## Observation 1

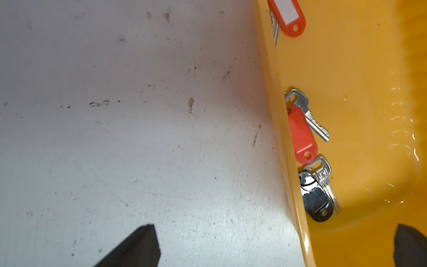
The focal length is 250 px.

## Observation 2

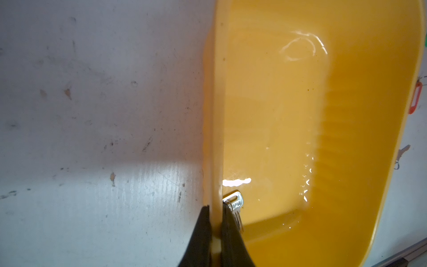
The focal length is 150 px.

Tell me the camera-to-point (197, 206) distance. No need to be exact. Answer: About 15 cm
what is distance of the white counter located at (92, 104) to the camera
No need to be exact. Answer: About 10 cm
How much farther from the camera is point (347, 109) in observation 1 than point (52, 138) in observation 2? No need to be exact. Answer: 11 cm
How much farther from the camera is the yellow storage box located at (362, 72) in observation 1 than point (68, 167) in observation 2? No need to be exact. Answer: 10 cm
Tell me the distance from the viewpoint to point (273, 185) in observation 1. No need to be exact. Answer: About 21 cm
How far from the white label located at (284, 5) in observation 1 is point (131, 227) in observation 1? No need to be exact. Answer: About 19 cm
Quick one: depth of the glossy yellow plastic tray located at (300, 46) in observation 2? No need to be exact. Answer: About 14 cm
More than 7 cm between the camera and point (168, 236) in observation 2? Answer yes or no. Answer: Yes
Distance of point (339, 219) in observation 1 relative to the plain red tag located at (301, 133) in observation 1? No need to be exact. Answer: About 8 cm
